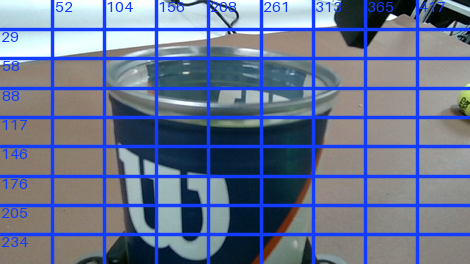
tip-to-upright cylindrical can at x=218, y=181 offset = right by 0.006 meters, up by 0.055 meters, back by 0.078 meters
